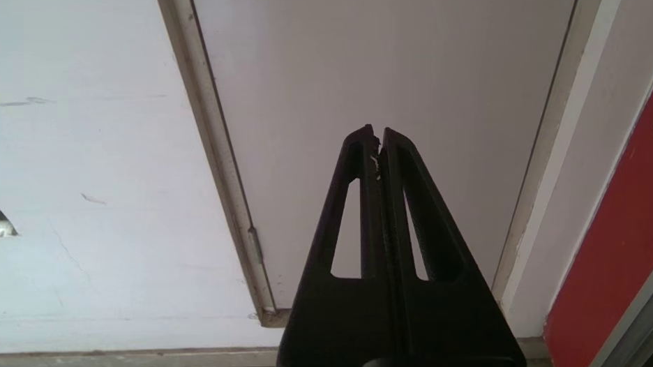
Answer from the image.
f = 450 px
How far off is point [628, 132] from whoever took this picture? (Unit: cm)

74.6

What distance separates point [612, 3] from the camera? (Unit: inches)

23.7

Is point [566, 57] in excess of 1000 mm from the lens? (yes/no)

no

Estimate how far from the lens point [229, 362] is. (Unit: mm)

1371

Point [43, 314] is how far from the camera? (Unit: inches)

50.6

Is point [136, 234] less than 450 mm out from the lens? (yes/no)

no

